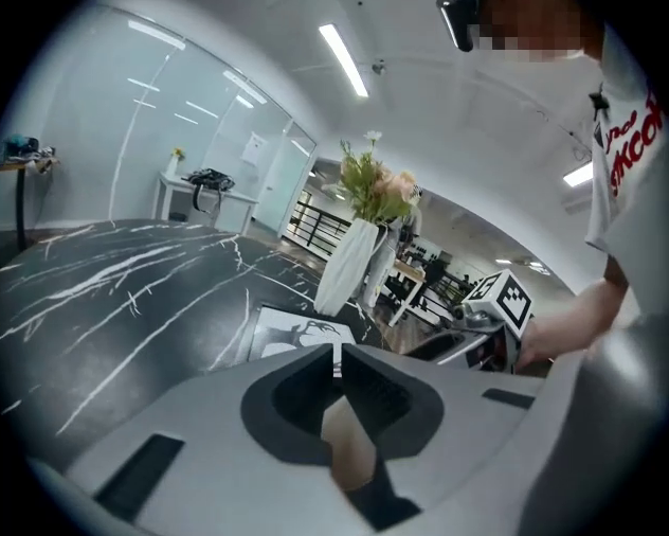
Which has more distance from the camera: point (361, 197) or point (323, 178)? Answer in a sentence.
When point (323, 178) and point (361, 197) are compared by camera distance, the farther is point (323, 178).
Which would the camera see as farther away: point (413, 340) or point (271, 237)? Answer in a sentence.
Of point (413, 340) and point (271, 237), the more remote from the camera is point (271, 237).
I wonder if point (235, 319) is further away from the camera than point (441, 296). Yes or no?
No.
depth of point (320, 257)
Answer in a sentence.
Relative to the camera, point (320, 257) sits at a depth of 3.36 m.
